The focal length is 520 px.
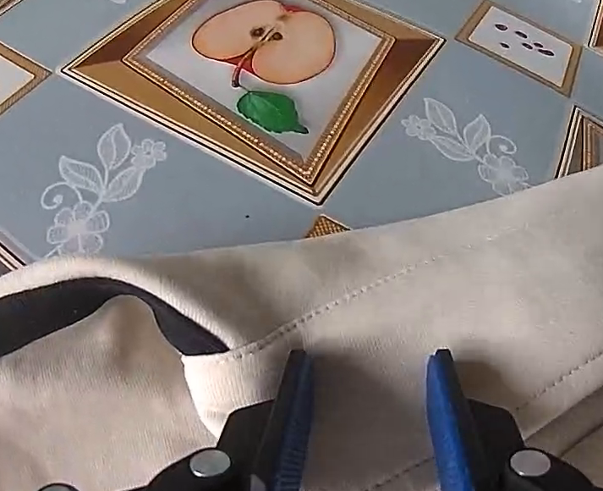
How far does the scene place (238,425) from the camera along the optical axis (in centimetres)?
9.4

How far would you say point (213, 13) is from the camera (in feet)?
0.775

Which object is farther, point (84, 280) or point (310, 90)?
point (310, 90)

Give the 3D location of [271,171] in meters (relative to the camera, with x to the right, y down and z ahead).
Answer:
(-0.011, -0.026, 0.184)

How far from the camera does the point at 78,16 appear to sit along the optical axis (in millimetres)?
228

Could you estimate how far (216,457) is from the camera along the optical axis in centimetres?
8.1

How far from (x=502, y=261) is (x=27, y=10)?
0.260 m

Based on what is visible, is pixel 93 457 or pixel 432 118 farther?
pixel 432 118

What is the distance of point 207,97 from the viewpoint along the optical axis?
202 mm

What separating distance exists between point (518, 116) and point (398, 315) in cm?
14.0

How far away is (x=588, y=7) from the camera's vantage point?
0.292 m

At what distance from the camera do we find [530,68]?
9.61 inches

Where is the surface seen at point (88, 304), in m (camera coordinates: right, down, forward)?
(-0.057, 0.015, 0.129)

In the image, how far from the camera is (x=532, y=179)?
19.5 cm

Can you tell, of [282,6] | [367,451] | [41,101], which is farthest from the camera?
[282,6]

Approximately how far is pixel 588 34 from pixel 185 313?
0.989 ft

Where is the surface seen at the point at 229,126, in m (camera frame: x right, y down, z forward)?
(-0.028, -0.045, 0.194)

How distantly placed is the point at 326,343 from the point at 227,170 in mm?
83

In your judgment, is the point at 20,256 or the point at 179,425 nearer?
the point at 179,425

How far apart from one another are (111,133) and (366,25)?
137mm

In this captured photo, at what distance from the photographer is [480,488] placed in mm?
71

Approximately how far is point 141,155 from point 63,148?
32 millimetres

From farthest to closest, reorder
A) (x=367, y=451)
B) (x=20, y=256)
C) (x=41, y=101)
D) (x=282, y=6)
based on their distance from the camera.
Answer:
(x=282, y=6) > (x=41, y=101) > (x=20, y=256) > (x=367, y=451)
